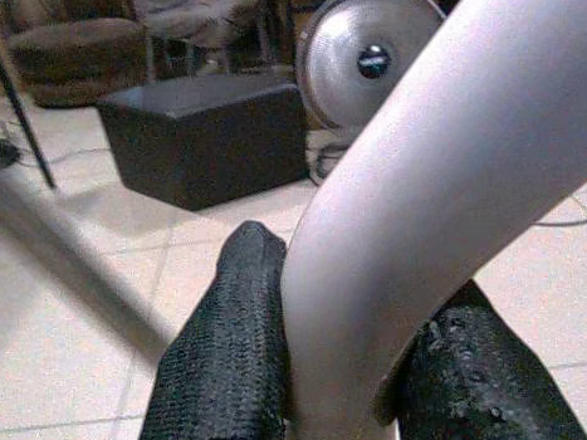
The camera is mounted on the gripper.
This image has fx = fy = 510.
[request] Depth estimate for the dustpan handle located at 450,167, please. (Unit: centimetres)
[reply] approx. 5.8 cm
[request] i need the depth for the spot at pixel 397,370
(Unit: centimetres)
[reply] approx. 7.0 cm
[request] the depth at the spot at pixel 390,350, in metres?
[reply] approx. 0.066 m
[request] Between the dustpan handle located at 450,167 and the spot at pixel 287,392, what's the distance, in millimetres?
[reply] approx. 38 mm
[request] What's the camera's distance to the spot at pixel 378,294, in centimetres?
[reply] approx. 6.3 cm
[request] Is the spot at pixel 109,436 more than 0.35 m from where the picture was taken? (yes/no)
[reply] yes
